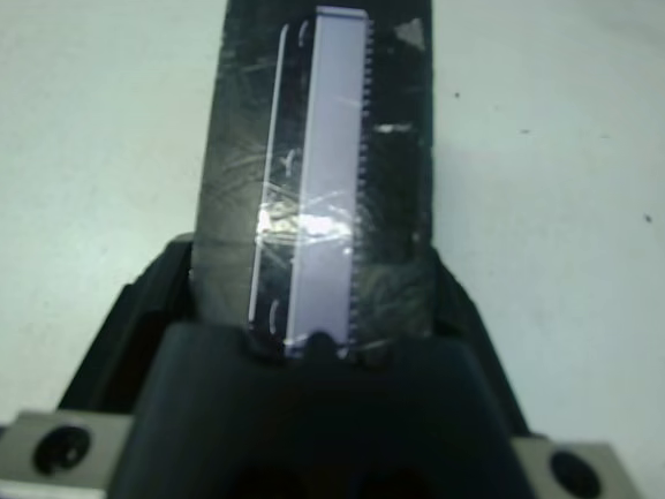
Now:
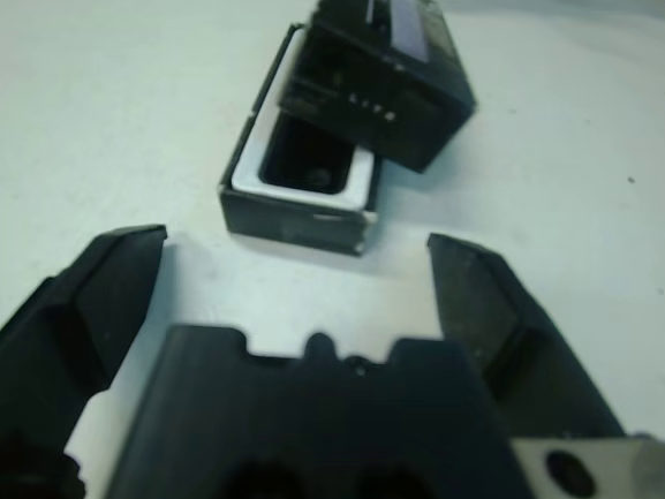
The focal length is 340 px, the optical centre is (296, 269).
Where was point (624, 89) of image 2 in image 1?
[651, 63]
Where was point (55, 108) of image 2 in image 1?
out of view
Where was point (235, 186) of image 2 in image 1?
moved
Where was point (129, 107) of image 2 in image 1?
[21, 149]
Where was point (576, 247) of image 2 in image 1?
[611, 307]
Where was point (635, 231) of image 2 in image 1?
out of view
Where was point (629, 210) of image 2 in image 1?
[661, 246]
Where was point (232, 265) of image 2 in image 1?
hidden
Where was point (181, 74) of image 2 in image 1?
[90, 74]
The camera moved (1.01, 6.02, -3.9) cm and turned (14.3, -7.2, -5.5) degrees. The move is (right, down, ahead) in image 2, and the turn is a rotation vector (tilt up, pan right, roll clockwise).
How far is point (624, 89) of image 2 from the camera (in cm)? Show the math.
In image 1: (651, 63)
Lens distortion: too large to triangulate
Depth by eye ≈ 18.9 cm
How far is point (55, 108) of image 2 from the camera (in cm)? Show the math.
In image 1: out of view, so can't triangulate
Depth by eye ≈ 15.8 cm
